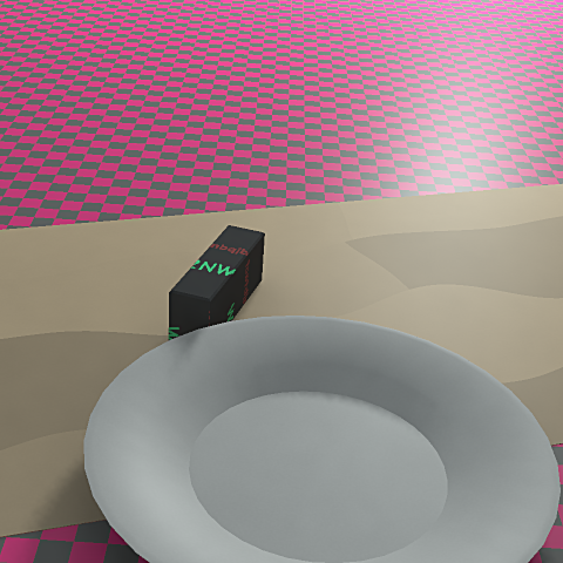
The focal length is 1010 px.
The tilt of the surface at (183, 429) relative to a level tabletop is 28 degrees.
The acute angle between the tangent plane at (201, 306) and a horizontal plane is 90 degrees.
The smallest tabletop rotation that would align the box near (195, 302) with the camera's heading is 16 degrees.
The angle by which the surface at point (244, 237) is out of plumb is 90 degrees.
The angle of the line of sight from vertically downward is 60 degrees.
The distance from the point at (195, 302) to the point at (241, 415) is 2.1 in.
